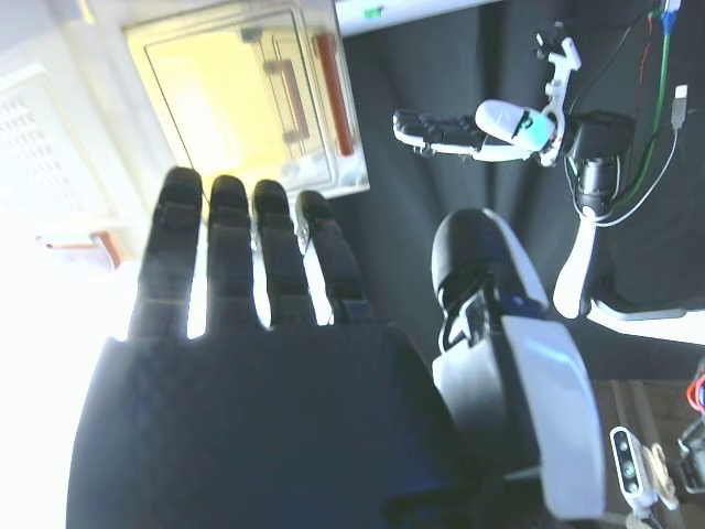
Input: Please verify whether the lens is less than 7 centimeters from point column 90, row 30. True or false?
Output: false
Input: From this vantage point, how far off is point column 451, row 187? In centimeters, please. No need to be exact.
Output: approximately 74 centimeters
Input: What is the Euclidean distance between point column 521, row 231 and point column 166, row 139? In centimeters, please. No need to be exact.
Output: approximately 77 centimeters
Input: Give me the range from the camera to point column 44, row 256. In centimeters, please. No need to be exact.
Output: approximately 21 centimeters
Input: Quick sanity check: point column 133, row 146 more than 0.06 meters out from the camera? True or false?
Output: true
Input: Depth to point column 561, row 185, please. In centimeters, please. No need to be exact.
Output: approximately 72 centimeters
